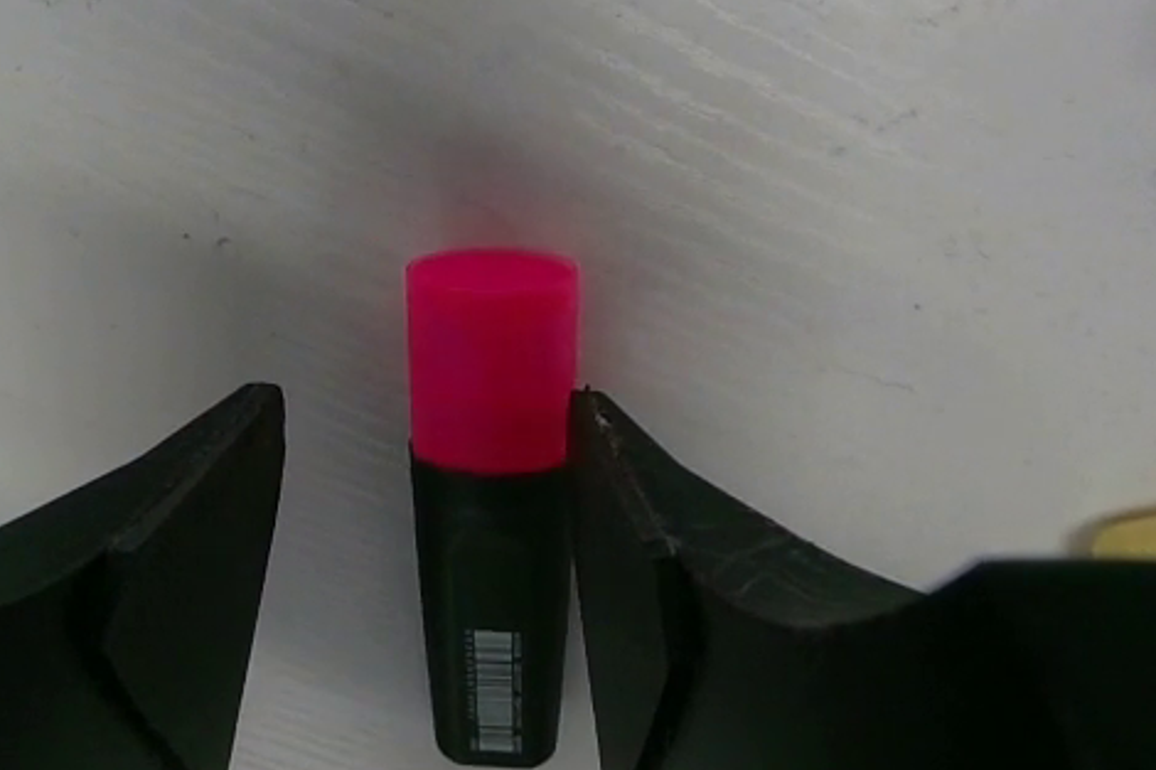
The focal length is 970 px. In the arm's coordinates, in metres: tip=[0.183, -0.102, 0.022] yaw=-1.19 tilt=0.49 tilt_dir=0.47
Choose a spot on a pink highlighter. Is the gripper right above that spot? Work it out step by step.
Pink highlighter: at (490, 313)
Spot straight below the gripper: (419, 407)
Error right in the picture ≈ 0.011 m
Error up in the picture ≈ 0.017 m
Picture right, in the arm's axes = (cos(yaw), sin(yaw)) = (cos(-1.19), sin(-1.19)) = (0.372, -0.928)
Picture up, in the arm's axes = (-sin(yaw), cos(yaw)) = (0.928, 0.372)
Move = error right × picture right + error up × picture up = 0.011 × (0.372, -0.928) + 0.017 × (0.928, 0.372) = (0.020, -0.004) m
Target = tip + move = (0.183, -0.102) + (0.020, -0.004) = (0.203, -0.106) m
Distance to move = √(0.020² + (-0.004)²) = 0.02040 m
Lined up (within 0.02 m)? 0.02040 ≥ 0.02, so no
